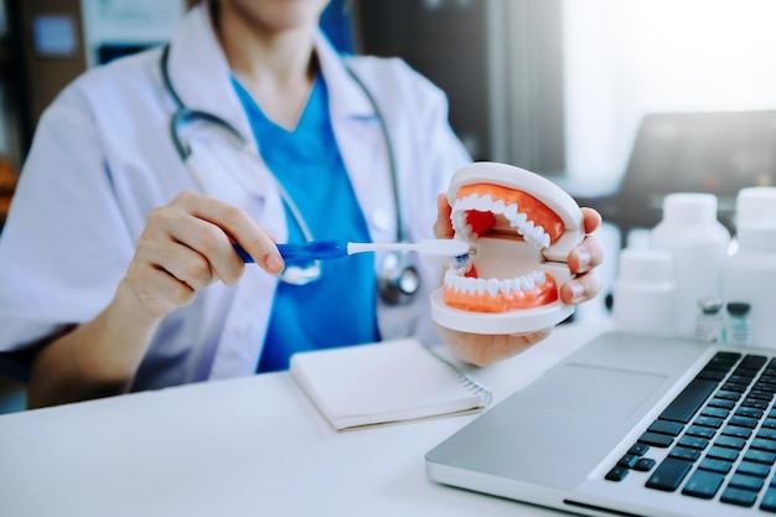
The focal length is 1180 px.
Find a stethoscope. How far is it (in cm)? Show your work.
Pixel: (391, 265)
Edge pixels: (160, 65), (418, 280)
Span in pixels = sqrt((418 - 160)^2 + (280 - 65)^2) = 336 px
Physical span: about 33.6 cm
Depth = focal length * physical span / span in pixels = 1180 * 33.6 / 336 = 118.0 cm
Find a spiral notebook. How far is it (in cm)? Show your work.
Pixel: (384, 383)
Edge pixels: (293, 376), (489, 391)
Span in pixels = sqrt((489 - 293)^2 + (391 - 376)^2) = 197 px
Physical span: about 15.4 cm
Depth = focal length * physical span / span in pixels = 1180 * 15.4 / 197 = 92.2 cm
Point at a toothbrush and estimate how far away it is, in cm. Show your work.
Pixel: (353, 247)
Edge pixels: (234, 249), (467, 249)
Span in pixels = 467 - 234 = 233 px
Physical span: about 17.0 cm
Depth = focal length * physical span / span in pixels = 1180 * 17.0 / 233 = 86.1 cm
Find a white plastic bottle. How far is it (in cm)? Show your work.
Pixel: (692, 252)
Edge pixels: (691, 194), (693, 335)
Span in pixels = sqrt((693 - 691)^2 + (335 - 194)^2) = 141 px
Physical span: about 12.2 cm
Depth = focal length * physical span / span in pixels = 1180 * 12.2 / 141 = 102.1 cm
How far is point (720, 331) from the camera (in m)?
1.002
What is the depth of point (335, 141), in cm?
120.3
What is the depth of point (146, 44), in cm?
116.4
